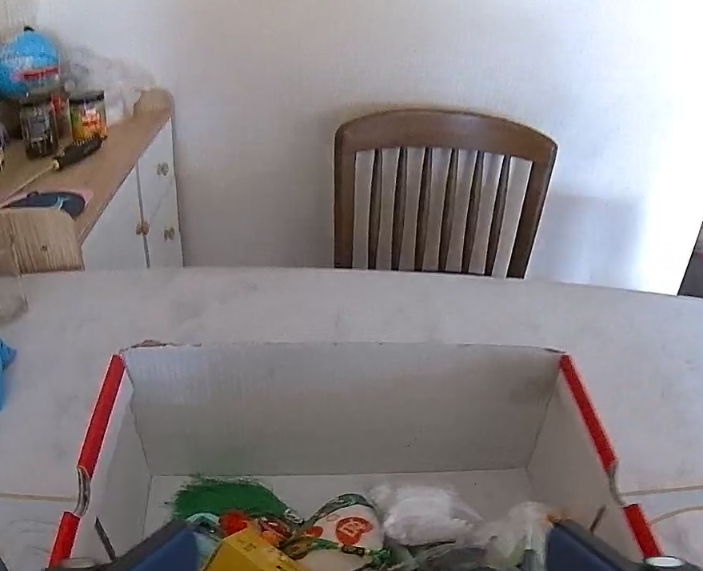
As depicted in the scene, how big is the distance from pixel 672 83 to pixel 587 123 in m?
0.247

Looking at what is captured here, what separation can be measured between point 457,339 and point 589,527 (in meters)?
0.272

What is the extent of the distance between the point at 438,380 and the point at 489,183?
964 millimetres

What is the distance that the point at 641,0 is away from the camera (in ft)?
3.627

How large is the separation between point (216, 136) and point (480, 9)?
60.6 centimetres

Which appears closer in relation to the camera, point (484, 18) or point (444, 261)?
point (484, 18)

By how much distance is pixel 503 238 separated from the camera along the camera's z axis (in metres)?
1.310

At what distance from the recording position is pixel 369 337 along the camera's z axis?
0.553 m

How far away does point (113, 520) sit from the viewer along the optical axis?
0.294m

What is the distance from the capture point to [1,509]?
355 millimetres

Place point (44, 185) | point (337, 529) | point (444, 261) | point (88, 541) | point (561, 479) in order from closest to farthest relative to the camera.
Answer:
point (88, 541)
point (337, 529)
point (561, 479)
point (44, 185)
point (444, 261)

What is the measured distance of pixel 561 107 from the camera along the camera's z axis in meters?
1.243

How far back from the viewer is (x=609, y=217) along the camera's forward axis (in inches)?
54.96

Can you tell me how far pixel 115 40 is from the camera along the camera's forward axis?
1090 mm

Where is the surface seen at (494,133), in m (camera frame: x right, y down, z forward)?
(0.287, -0.318, 1.174)

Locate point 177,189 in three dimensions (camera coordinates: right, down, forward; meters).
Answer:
(-0.383, -0.219, 1.277)

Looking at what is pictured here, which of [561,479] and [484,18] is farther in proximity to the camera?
[484,18]

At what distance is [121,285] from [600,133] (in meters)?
1.112

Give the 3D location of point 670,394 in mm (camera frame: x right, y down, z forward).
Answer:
(305, 95, 506)

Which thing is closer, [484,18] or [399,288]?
[399,288]

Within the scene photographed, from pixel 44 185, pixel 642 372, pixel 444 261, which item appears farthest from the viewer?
pixel 444 261

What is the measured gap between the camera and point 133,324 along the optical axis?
1.813ft

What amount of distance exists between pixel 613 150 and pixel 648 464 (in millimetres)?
1061
